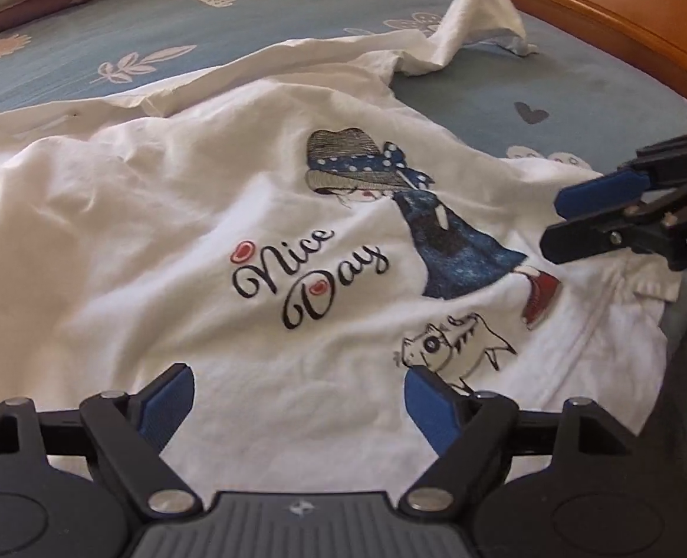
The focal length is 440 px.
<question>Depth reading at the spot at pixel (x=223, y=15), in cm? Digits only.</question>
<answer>52.0</answer>
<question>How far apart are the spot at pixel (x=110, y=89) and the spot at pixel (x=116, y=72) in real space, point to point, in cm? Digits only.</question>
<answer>4.3</answer>
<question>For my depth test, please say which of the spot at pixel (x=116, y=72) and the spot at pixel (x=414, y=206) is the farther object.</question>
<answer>spot at pixel (x=116, y=72)</answer>
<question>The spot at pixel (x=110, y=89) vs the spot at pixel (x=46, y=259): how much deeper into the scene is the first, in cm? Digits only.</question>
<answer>16.8</answer>
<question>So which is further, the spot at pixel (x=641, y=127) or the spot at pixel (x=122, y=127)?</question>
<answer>spot at pixel (x=641, y=127)</answer>
